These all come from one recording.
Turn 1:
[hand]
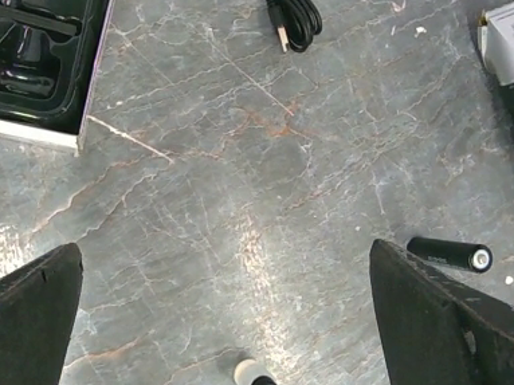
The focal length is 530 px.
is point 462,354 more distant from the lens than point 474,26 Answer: No
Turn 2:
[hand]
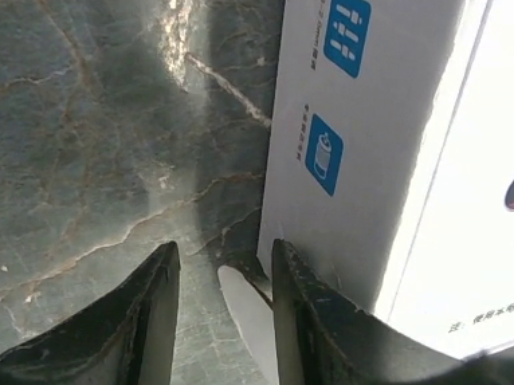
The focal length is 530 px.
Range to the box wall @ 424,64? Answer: Approx. 9.1 cm
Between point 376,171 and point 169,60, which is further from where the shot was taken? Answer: Point 169,60
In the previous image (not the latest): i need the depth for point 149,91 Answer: Approx. 33.5 cm
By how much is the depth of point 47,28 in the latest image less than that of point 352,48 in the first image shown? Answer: 26.3 cm
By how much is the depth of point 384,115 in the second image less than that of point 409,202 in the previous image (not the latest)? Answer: 28.7 cm
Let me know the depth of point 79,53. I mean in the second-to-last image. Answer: Approx. 27.0 cm
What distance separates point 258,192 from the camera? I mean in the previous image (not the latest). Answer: Approx. 35.6 cm
